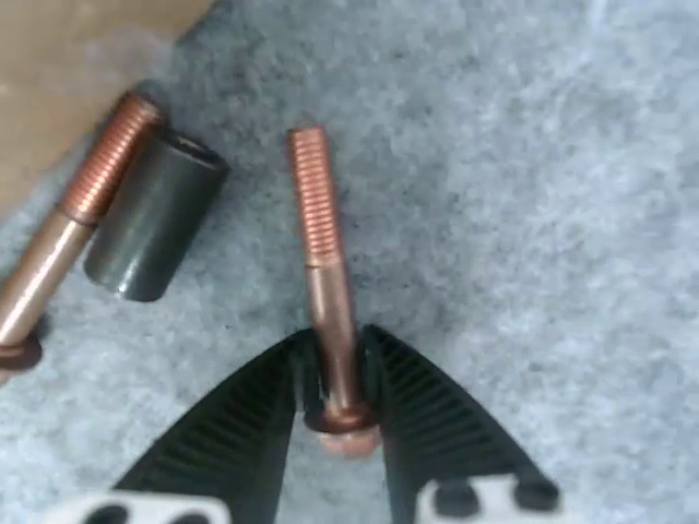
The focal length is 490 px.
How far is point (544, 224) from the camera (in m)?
0.11
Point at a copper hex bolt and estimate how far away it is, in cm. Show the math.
Pixel: (343, 425)
Edge pixels: (291, 130), (346, 454)
Size in the image = √((346 - 291)² + (454 - 130)²) = 329 px
True size ≈ 7.3 cm
Depth = focal length × true size / size in the image = 490 × 7.3 / 329 = 10.9 cm
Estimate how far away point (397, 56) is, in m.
0.10
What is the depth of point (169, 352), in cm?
12.4
